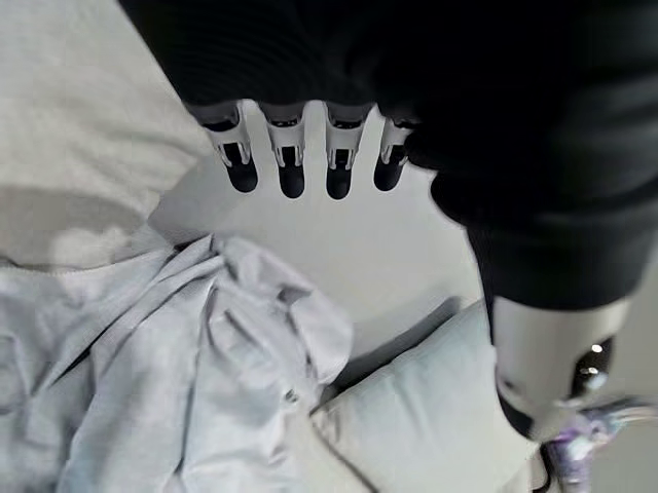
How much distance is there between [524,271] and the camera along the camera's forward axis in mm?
71

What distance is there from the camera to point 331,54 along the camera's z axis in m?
0.061

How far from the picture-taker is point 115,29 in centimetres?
21.1

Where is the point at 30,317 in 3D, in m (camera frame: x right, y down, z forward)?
(-0.230, 0.039, 0.242)

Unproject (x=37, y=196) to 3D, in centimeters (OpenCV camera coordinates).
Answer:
(-22.8, -5.3, 24.6)

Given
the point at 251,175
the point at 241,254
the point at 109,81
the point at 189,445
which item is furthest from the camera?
the point at 241,254

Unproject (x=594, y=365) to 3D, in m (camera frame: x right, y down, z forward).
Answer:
(0.062, 0.024, 0.077)

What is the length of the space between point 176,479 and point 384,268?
1.294 ft

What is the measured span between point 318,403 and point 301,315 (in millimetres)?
146

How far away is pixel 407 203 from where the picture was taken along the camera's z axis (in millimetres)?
504

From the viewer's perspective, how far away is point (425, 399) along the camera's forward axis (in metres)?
0.538

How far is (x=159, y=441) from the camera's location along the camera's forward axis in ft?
0.881

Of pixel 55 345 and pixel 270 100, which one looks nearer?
pixel 270 100

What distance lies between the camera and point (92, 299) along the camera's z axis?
279 millimetres

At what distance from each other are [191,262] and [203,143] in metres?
0.157

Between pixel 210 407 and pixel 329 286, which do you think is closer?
pixel 210 407

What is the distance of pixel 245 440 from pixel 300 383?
0.362 feet

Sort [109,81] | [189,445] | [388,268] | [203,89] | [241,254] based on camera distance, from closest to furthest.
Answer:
1. [203,89]
2. [109,81]
3. [189,445]
4. [241,254]
5. [388,268]

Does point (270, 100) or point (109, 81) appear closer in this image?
point (270, 100)

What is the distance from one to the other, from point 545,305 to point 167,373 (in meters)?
0.312

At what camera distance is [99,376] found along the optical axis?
26.2 cm

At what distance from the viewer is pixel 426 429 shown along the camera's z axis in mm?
533

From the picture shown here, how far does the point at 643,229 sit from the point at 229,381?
1.132 feet
